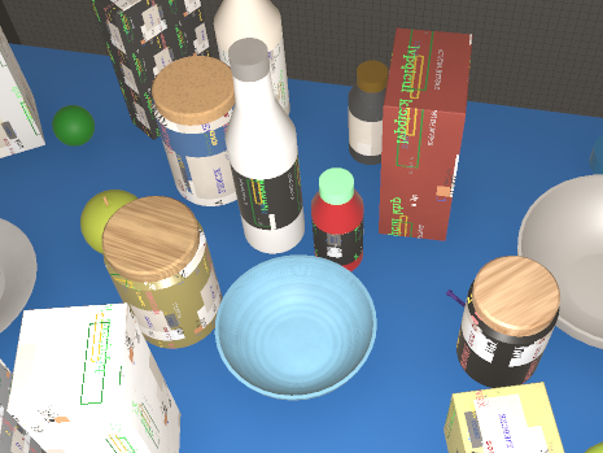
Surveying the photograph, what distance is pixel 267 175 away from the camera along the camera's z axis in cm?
67.9

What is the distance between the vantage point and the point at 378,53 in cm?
127.7

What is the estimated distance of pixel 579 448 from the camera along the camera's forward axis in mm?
649

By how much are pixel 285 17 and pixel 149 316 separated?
28.28 inches

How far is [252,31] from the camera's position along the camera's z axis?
76.1cm

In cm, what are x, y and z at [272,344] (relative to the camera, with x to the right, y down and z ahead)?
(-2.5, 10.5, 71.6)

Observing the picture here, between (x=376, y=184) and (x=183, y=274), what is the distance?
259 mm

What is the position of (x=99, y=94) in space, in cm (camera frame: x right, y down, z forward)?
(-22.6, -14.8, 91.3)

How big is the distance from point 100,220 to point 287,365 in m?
0.22

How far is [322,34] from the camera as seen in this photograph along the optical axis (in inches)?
50.01

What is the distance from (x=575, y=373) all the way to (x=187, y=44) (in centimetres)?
48.9

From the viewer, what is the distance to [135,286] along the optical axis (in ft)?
2.09

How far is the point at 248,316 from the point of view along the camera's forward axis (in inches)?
28.41

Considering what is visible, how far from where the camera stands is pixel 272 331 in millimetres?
724

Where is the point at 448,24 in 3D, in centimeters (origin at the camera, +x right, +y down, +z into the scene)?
(21.9, -30.2, 119.7)

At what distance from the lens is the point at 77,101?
2.979ft
